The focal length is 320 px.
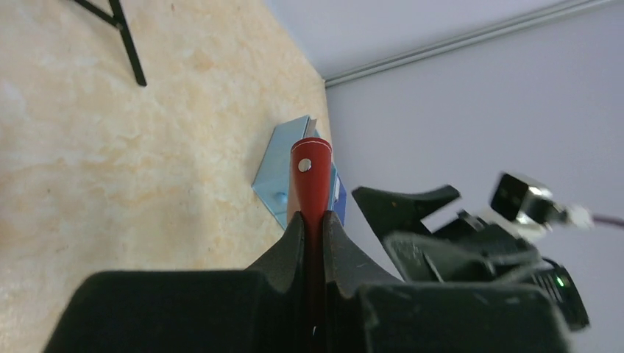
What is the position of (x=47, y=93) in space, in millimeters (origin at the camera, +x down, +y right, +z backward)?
(-66, -213, -248)

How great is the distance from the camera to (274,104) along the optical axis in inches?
24.57

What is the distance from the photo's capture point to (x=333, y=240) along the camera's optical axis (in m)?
0.104

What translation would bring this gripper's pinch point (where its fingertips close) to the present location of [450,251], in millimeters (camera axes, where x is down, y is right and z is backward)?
(38, 103, -94)

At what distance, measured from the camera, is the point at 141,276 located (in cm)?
3.4

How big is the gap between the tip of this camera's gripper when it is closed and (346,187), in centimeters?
80.4

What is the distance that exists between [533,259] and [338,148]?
760 mm

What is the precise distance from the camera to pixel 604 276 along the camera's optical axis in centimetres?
68.2

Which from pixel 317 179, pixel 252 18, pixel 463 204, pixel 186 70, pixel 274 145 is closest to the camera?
pixel 317 179

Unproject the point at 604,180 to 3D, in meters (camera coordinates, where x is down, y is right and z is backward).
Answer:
(0.009, 0.649, -0.710)

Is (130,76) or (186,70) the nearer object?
(130,76)

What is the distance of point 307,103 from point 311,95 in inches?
2.24

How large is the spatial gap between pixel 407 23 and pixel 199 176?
67.7 cm

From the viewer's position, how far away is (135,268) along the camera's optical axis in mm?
290

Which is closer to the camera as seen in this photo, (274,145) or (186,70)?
(186,70)

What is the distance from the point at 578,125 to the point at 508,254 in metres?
0.715

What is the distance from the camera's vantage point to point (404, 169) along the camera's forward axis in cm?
89.3

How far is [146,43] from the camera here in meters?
0.351

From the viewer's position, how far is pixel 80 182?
0.846ft

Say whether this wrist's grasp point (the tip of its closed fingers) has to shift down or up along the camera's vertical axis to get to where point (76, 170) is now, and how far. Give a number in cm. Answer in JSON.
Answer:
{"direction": "up", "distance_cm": 2.4}

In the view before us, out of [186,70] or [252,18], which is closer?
[186,70]

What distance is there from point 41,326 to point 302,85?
2.247ft

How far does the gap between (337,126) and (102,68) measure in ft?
2.473

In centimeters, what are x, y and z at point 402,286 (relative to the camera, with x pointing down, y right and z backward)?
(1.2, 0.9, -3.4)

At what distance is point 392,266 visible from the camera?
2.804 ft

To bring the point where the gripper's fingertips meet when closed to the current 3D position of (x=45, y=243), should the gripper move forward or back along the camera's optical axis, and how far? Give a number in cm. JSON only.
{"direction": "forward", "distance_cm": 7.9}

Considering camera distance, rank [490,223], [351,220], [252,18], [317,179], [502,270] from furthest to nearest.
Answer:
[351,220] → [252,18] → [490,223] → [502,270] → [317,179]
